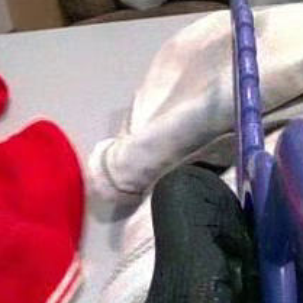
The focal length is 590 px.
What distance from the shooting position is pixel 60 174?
37.2 centimetres

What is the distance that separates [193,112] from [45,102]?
27.6 cm

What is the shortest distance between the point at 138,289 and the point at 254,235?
13.3 cm

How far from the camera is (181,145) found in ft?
0.976

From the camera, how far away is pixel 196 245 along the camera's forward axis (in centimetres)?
7.3

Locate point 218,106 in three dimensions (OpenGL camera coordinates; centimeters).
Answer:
(3.4, 2.2, -28.8)

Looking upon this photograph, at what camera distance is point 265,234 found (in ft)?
0.252

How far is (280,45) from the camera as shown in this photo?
0.956 ft

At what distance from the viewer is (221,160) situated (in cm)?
29.2

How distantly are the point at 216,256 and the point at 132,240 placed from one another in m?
0.172

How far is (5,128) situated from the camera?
51.6cm

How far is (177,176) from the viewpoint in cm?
9.8

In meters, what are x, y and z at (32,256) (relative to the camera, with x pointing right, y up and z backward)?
(-0.053, -0.048, -0.272)

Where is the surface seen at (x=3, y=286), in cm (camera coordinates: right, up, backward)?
(-6.2, -5.8, -25.7)

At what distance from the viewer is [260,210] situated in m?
0.081
